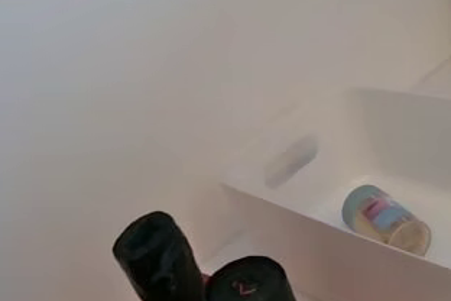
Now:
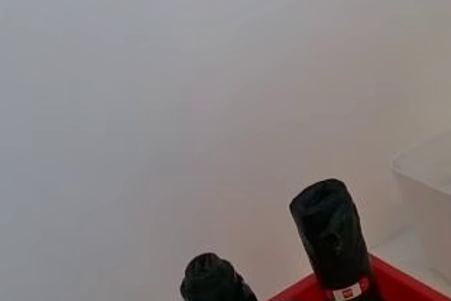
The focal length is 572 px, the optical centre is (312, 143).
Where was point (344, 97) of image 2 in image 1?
[161, 108]
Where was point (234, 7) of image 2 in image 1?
[19, 21]
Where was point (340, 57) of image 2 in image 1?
[151, 66]
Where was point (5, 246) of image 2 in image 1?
out of view
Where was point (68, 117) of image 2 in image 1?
out of view
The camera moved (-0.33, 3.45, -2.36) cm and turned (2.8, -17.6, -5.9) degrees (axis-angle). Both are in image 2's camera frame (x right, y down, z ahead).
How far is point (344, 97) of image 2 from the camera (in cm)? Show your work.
Match in image 1: (161, 108)
Lens distortion: small
Without the rotation = (161, 108) rotated by (-2.8, 17.6, 5.9) degrees = (343, 131)
Parallax in y = 131 - 97 = 34 px
Pixels from centre = 131 - 143 = -12 px
Depth = (focal length · move down - pixels from centre · move ahead) / parallax = (572 · 3.45 - (-12) · (-2.36)) / 34 = (1973.4 - 28.32) / 34 = 1945.08 / 34 = 57.2 cm
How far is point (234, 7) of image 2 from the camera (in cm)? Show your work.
Match in image 1: (19, 21)
Lens distortion: small
Without the rotation = (19, 21) rotated by (-2.8, 17.6, 5.9) degrees = (228, 42)
Parallax in y = 42 - 7 = 35 px
Pixels from centre = 42 - 143 = -101 px
Depth = (focal length · move down - pixels from centre · move ahead) / parallax = (572 · 3.45 - (-101) · (-2.36)) / 35 = (1973.4 - 238.36) / 35 = 1735.04 / 35 = 49.6 cm
